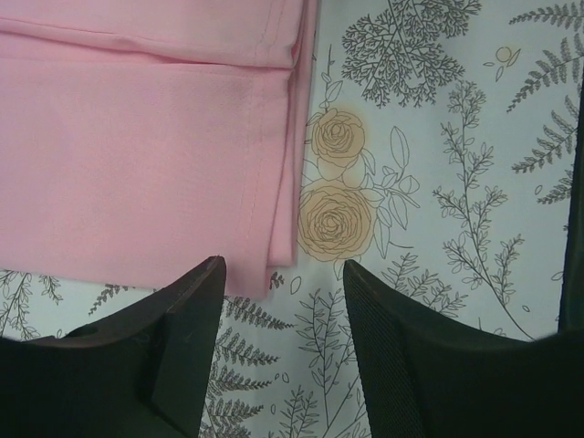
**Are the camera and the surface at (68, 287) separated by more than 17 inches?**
No

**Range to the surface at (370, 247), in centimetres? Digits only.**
17.4

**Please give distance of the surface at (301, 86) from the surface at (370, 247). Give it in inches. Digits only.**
3.3

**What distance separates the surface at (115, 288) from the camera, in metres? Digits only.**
0.179

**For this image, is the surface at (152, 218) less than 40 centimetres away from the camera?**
Yes

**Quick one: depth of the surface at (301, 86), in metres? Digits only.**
0.171

